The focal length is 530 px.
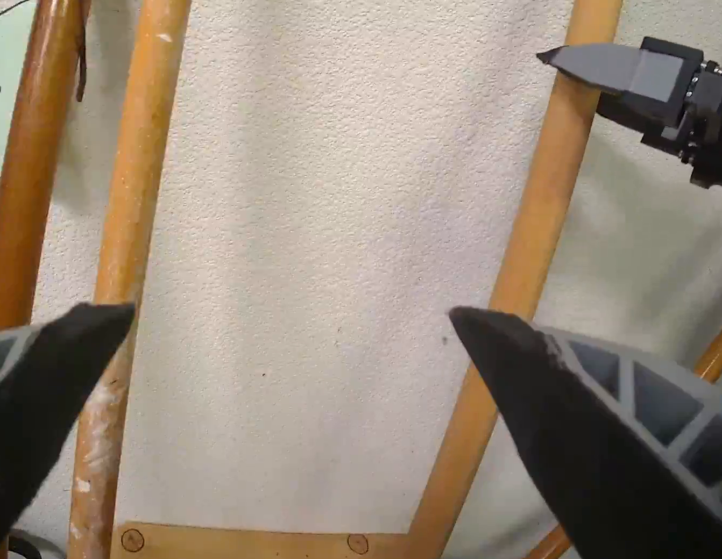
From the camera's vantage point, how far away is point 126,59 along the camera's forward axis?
12.98 inches

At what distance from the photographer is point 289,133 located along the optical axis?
38.7 centimetres

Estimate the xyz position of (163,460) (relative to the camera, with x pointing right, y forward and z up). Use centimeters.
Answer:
(-20.6, 55.9, -19.9)

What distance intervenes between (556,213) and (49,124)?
1.055ft

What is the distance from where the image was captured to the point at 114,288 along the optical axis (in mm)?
244

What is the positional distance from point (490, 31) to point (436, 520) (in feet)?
1.172

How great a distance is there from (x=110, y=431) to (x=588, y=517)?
0.243 meters

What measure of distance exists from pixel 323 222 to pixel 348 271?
0.055m

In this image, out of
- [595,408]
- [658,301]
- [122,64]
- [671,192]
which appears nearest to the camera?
[595,408]

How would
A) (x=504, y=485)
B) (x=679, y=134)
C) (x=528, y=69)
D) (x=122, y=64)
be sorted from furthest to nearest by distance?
(x=504, y=485) > (x=528, y=69) > (x=122, y=64) > (x=679, y=134)

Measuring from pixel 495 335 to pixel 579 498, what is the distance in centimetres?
3.2

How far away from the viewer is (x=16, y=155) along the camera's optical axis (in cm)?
26.2

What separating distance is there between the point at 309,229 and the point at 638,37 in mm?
313

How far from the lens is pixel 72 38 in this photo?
10.40 inches

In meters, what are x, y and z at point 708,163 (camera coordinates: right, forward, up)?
(0.203, 0.296, 0.062)

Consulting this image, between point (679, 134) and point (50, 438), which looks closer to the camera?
point (50, 438)

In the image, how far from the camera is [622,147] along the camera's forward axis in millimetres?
457

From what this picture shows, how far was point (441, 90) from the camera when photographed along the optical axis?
39.3 cm

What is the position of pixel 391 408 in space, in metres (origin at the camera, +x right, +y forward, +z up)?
(0.034, 0.575, -0.136)

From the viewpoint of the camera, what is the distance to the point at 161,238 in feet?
1.356

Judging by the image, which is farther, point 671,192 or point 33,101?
point 671,192

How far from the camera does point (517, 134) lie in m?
0.428

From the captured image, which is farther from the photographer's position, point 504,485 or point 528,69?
point 504,485
